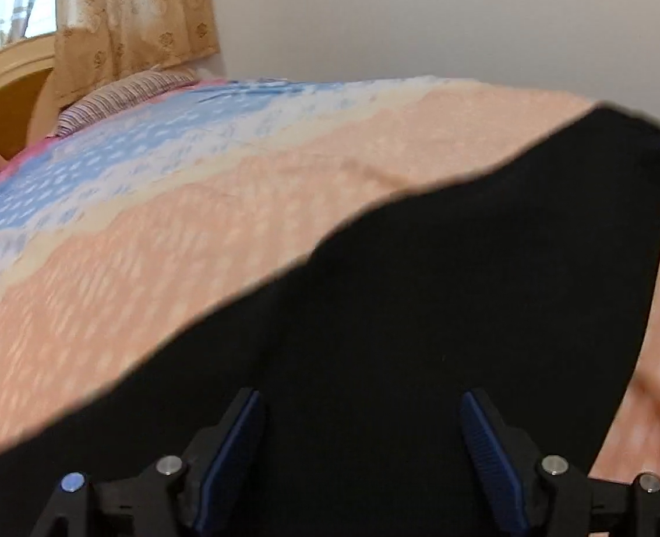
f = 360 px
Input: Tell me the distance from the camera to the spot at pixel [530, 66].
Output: Roughly 97 cm
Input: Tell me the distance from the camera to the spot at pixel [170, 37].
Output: Roughly 139 cm
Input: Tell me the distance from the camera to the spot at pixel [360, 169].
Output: Roughly 28 cm
